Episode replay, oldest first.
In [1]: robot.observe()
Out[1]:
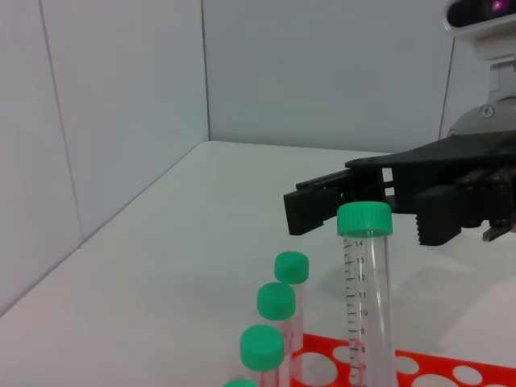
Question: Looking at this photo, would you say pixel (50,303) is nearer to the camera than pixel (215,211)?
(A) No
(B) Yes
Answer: (B)

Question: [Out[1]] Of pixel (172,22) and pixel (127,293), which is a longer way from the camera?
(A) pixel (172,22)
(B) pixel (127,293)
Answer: (A)

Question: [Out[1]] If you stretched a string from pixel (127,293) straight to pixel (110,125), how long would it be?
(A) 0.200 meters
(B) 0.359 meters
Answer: (A)

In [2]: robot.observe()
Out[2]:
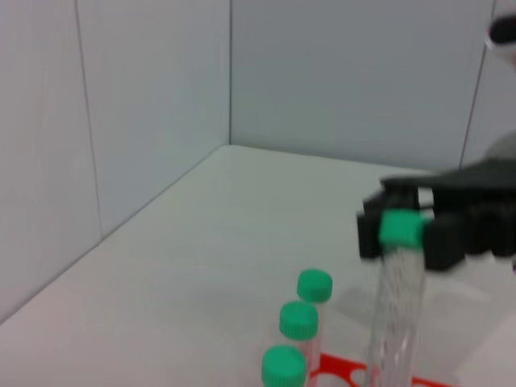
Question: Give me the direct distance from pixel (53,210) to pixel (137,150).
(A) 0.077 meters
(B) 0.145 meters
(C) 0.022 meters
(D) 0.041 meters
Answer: (B)

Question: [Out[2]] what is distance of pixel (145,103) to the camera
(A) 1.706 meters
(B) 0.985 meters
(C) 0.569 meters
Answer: (C)

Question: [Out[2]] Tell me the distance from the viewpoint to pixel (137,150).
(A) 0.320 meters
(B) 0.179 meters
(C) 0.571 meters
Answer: (C)

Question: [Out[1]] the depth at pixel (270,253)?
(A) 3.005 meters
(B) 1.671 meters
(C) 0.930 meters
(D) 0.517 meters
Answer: (D)

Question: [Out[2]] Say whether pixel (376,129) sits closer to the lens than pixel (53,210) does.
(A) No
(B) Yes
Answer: (A)

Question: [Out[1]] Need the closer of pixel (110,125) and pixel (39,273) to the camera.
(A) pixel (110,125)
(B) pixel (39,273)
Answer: (B)

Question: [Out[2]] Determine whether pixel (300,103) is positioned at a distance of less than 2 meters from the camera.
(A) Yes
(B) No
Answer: (A)

